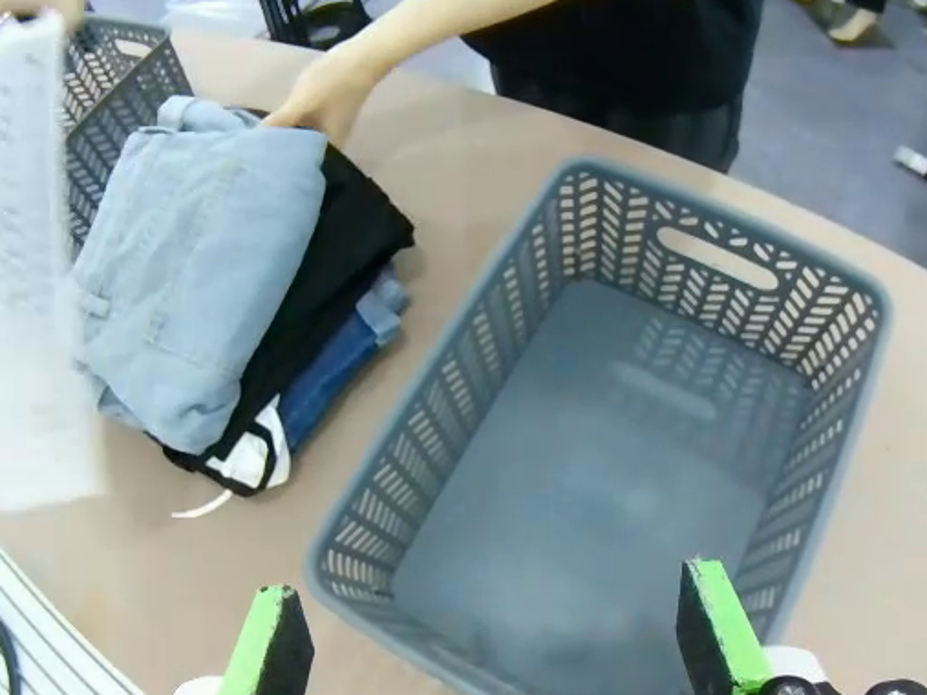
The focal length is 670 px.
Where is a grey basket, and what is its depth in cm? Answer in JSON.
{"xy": [447, 555], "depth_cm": 43.1}
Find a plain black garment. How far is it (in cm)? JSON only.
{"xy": [655, 39], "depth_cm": 57.9}
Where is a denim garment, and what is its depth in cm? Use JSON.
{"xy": [207, 213], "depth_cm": 39.3}
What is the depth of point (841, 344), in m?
0.394
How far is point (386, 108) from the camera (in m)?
0.588
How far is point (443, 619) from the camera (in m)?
0.417
